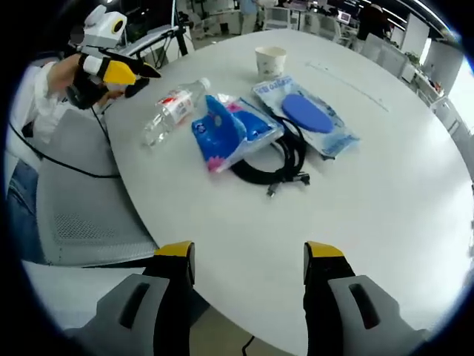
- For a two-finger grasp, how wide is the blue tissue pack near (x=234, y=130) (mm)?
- Best guess: 110 millimetres.
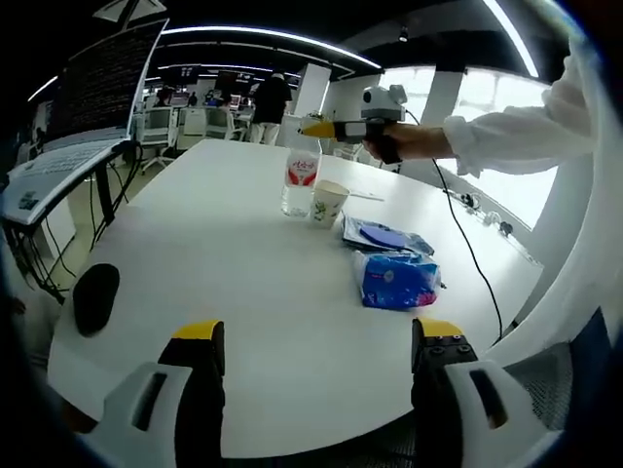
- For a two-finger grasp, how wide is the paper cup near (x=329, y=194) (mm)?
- Best guess: 57 millimetres.
